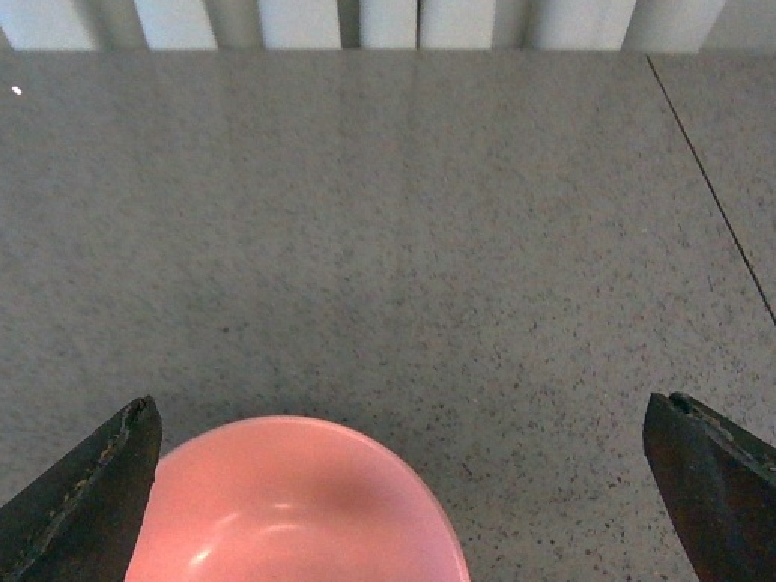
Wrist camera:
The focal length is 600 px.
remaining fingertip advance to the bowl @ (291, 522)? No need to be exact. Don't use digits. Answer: ten centimetres
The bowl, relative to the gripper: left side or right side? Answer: left
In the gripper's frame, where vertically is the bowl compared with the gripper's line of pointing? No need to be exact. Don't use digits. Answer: sixteen centimetres down
